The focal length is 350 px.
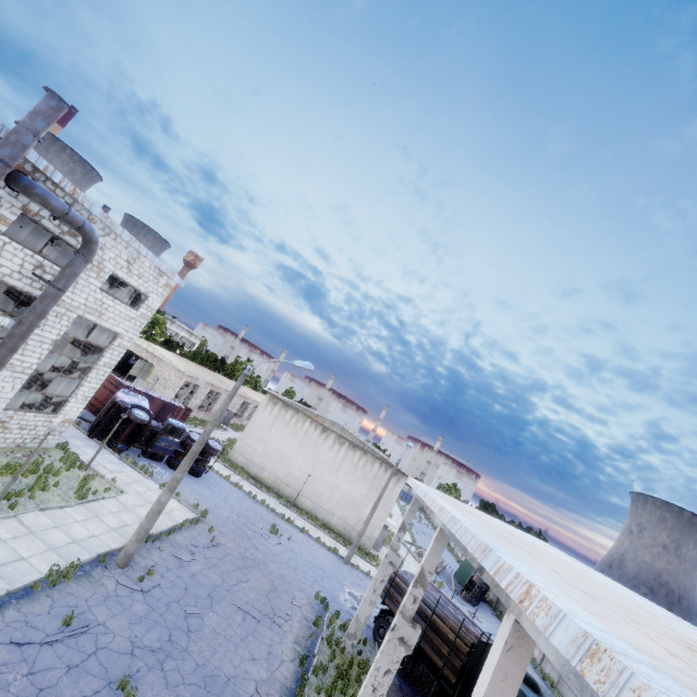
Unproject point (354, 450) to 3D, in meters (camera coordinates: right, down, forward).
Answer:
(0.59, 10.02, 34.28)

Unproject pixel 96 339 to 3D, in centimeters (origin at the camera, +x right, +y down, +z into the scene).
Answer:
(-1450, -53, 2005)

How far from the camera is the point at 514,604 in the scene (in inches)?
192

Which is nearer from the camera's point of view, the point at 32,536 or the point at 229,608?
the point at 32,536

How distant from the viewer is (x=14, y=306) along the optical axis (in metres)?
21.0

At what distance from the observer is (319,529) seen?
1220 inches

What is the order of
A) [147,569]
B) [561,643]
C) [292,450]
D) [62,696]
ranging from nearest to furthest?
[561,643] → [62,696] → [147,569] → [292,450]

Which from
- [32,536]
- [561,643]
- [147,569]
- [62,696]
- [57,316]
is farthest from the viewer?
[57,316]

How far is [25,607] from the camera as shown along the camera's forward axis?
32.1 ft

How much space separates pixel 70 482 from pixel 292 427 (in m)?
20.3

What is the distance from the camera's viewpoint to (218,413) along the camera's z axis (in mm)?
14547

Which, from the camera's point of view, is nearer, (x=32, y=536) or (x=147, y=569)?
(x=32, y=536)

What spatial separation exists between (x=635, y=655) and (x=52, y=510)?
18665 mm

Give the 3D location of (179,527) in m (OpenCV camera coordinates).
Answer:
(-8.81, 9.32, 18.12)

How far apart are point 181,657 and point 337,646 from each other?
26.4 feet

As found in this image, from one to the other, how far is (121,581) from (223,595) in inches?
174

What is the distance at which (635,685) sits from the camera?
2414mm

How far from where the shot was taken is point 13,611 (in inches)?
374

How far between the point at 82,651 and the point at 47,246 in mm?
61234

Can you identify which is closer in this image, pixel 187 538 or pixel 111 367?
pixel 187 538

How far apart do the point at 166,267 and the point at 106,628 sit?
15961 mm

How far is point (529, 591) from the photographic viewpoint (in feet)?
13.2

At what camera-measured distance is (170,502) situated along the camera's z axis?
20.3 m
